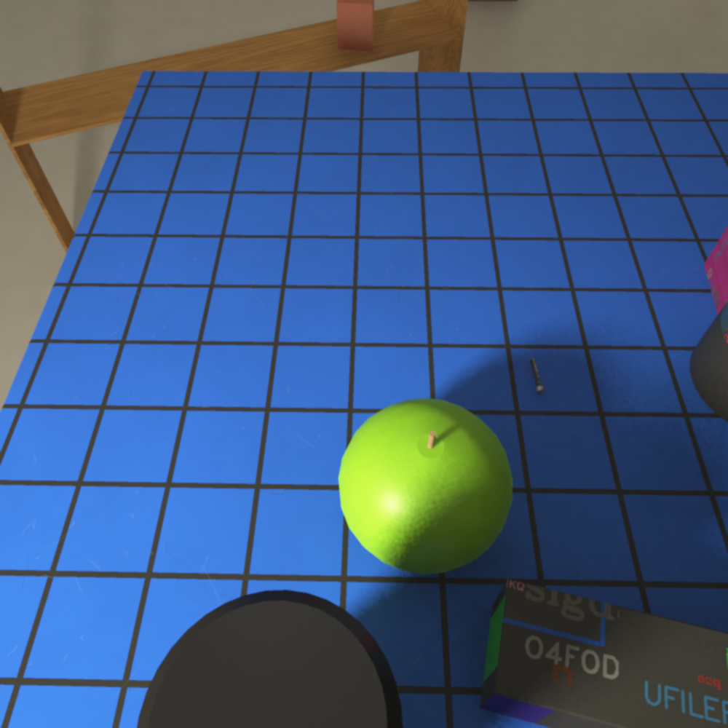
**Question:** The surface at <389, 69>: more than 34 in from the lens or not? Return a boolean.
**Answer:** True

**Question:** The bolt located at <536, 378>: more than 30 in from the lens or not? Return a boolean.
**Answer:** False

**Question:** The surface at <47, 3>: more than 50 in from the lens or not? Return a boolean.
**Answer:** True

